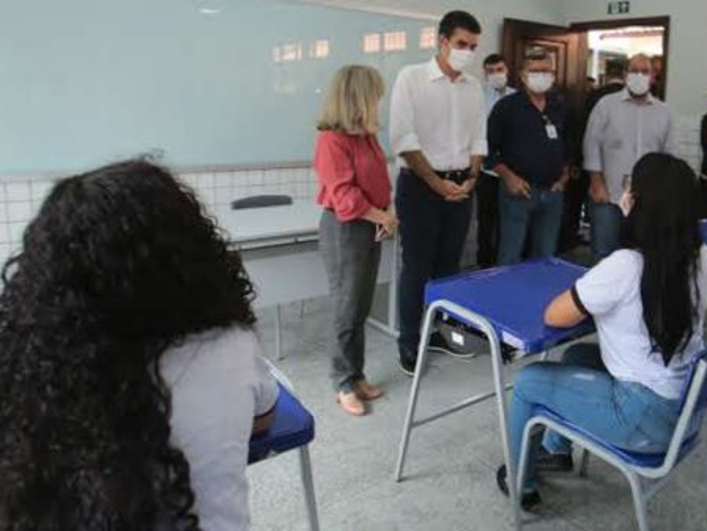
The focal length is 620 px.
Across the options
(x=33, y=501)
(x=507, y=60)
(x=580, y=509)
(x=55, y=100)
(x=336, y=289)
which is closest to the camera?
(x=33, y=501)

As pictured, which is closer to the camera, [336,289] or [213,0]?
[336,289]

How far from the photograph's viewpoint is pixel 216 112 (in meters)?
3.72

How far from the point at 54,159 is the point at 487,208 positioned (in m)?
2.74

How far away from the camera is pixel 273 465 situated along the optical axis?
2.42 metres

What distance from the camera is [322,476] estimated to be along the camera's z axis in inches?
93.0

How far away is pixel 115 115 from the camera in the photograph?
136 inches

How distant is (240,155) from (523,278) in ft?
7.29

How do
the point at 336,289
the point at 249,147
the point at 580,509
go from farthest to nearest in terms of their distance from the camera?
the point at 249,147, the point at 336,289, the point at 580,509

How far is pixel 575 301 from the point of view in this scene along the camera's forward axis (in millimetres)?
1599

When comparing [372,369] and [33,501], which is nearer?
[33,501]

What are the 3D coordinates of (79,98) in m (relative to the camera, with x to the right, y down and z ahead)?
(-1.34, -0.85, 3.34)

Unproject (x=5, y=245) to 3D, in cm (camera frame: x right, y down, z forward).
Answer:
(-165, -12, 334)

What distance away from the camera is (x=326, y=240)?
270 centimetres

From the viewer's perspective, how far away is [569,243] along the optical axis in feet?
16.9

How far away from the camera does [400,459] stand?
2.30 meters

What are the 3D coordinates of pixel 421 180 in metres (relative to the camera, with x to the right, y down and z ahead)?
(0.32, -0.40, 2.87)

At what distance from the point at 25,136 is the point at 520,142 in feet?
8.36

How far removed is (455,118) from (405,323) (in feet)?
3.38

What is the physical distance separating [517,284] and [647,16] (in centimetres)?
368

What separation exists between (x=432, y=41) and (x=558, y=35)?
4.85 ft

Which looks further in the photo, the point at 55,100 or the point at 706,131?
the point at 706,131

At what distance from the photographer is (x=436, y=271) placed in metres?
3.11
